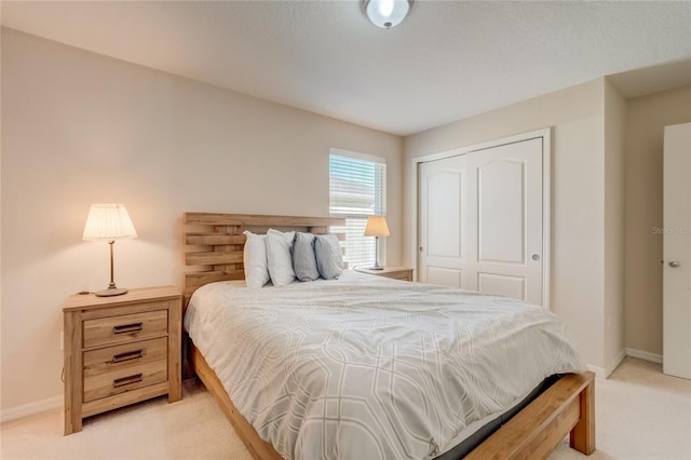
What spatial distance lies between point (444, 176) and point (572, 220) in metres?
1.45

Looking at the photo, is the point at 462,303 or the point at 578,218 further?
the point at 578,218

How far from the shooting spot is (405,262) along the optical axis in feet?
14.2

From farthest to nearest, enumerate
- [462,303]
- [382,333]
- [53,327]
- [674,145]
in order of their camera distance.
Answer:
[674,145], [53,327], [462,303], [382,333]

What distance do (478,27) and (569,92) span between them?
1.43 m

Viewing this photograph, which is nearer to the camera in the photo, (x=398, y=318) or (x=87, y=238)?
(x=398, y=318)

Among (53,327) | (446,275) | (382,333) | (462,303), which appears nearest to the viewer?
(382,333)

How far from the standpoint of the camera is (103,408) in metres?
1.95

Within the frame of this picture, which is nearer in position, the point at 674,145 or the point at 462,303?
the point at 462,303

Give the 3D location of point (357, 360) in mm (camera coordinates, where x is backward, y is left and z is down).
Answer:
(-1074, -42, 439)

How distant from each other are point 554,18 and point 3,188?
11.6 feet

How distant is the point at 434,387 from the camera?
1060 mm

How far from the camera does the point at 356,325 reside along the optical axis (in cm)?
141

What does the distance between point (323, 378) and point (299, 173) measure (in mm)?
2593

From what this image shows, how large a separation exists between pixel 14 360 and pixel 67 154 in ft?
4.51

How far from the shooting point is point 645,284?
3018 millimetres

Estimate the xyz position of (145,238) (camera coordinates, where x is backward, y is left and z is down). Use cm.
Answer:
(-246, 155, 6)

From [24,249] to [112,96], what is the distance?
1.21 meters

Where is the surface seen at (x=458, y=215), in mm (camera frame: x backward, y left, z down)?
(-3742, -1325, -171)

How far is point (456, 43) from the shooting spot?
7.06ft

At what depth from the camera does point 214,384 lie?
192 cm

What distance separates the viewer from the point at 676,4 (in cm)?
179

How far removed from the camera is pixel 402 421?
937 mm
